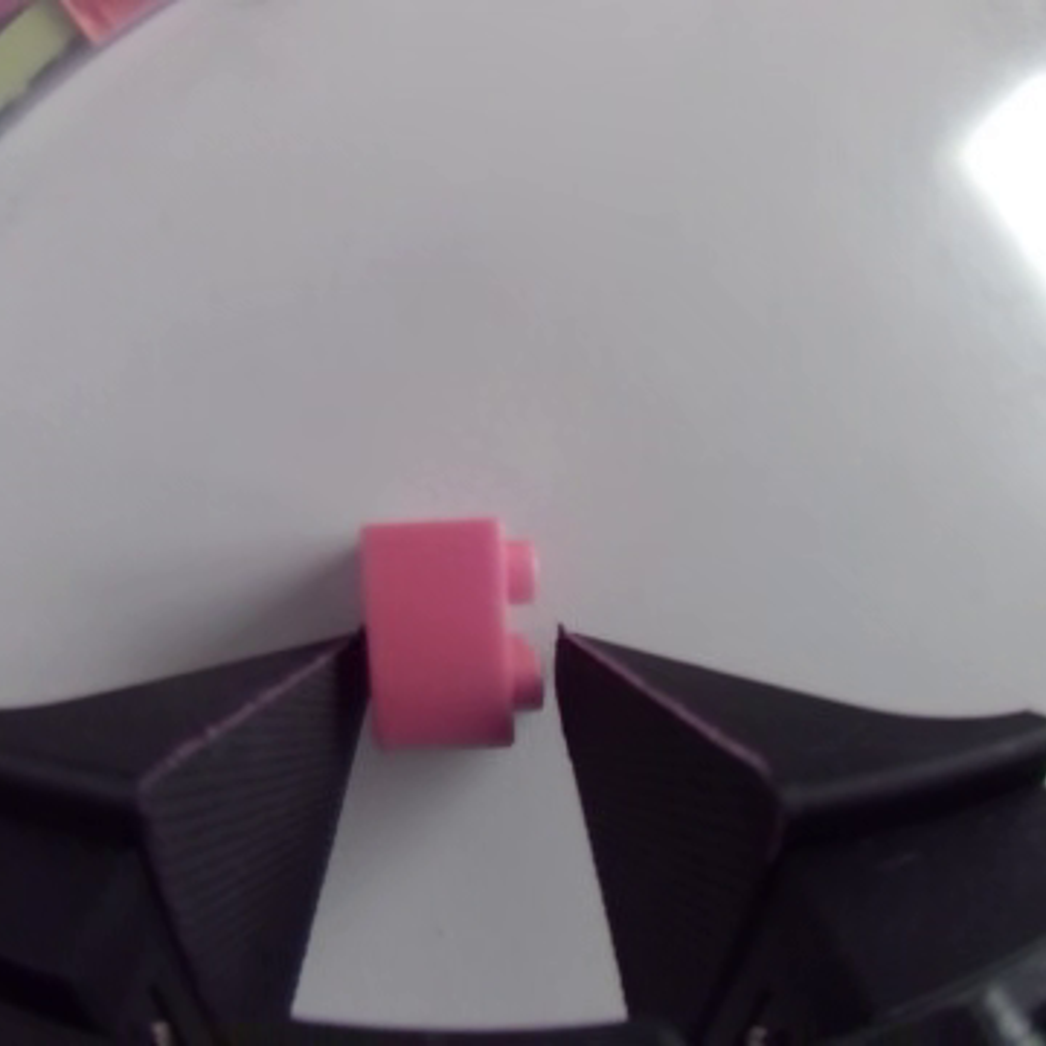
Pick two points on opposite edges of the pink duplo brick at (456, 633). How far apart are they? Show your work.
Real span ~ 1.9 cm
Edge pixels: (367, 638), (506, 631)
Span in the image = sqrt((506 - 367)**2 + (638 - 631)**2) = 139 px
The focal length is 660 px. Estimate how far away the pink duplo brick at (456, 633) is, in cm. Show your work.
Distance from the camera = focal length * real span / span in the image = 660 * 1.9 / 139 = 9.0 cm
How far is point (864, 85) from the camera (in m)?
0.13
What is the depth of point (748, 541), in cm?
11.7
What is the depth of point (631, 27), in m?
0.13
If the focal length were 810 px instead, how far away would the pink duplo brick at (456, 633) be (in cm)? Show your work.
Distance from the camera = focal length * real span / span in the image = 810 * 1.9 / 139 = 11.1 cm
